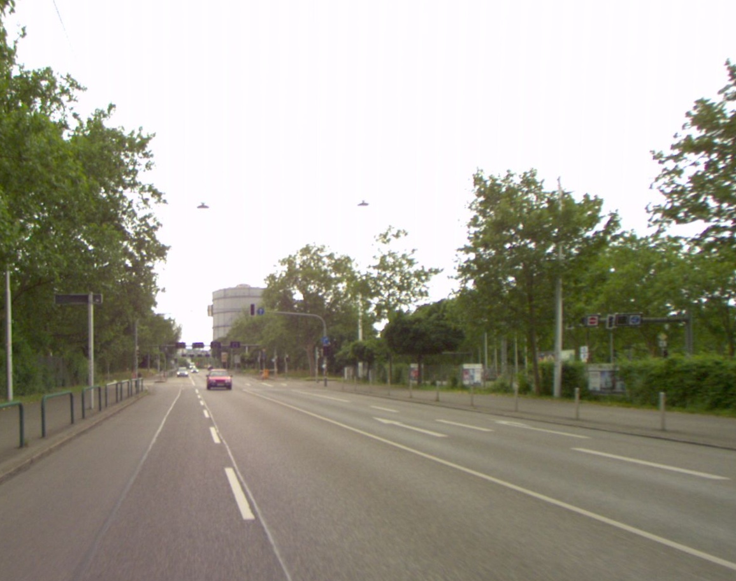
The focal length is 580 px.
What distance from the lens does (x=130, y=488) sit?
7186 mm

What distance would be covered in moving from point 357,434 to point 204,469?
18.9 feet

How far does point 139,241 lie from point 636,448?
23199 millimetres

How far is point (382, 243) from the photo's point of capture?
45.7 meters

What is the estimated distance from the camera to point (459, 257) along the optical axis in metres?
29.0

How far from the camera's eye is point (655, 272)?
58.8 meters

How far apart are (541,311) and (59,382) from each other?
2558 cm

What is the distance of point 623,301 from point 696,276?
761cm

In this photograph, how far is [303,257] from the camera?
235 feet

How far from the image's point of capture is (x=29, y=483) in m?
7.35

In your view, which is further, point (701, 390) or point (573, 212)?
point (573, 212)

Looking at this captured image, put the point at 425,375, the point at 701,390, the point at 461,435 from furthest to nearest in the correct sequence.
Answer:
the point at 425,375
the point at 701,390
the point at 461,435

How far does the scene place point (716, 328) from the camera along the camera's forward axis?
4868 cm

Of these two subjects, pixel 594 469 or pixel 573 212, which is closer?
pixel 594 469

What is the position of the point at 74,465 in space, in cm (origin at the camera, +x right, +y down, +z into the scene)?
(-501, 295, 878)

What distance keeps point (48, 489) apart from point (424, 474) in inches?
221

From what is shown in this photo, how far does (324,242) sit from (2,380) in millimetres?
54806

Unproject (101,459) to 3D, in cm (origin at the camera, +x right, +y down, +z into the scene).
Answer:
(-489, 304, 954)

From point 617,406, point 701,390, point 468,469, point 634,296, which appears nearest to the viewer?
point 468,469

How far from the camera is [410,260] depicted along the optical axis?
4404cm

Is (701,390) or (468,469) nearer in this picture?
(468,469)

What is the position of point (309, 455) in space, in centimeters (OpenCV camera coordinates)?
(-113, 304, 1053)

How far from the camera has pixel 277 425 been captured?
15.8 metres
